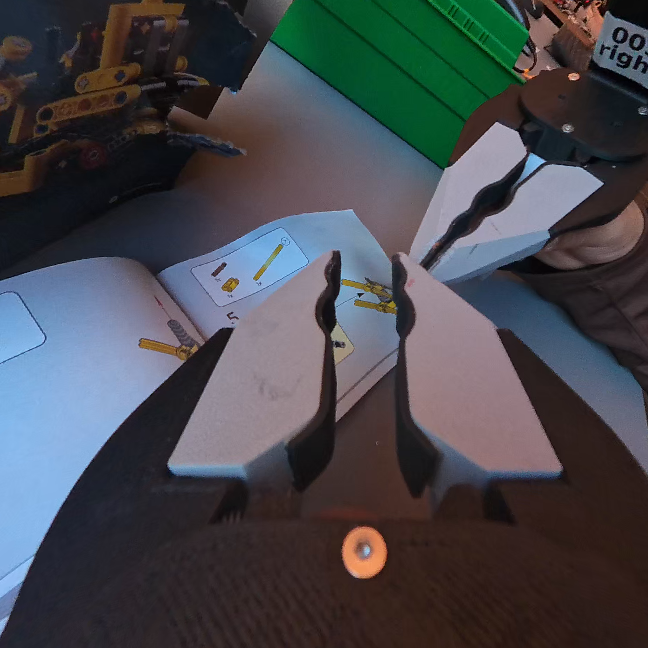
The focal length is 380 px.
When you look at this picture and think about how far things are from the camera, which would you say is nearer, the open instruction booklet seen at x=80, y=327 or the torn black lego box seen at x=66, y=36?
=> the torn black lego box
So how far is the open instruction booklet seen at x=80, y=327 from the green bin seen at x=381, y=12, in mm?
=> 296 mm
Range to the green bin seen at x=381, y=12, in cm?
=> 26.0 cm
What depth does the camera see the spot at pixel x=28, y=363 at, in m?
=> 0.116 m
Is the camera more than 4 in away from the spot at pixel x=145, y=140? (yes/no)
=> yes
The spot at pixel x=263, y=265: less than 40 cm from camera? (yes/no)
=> yes
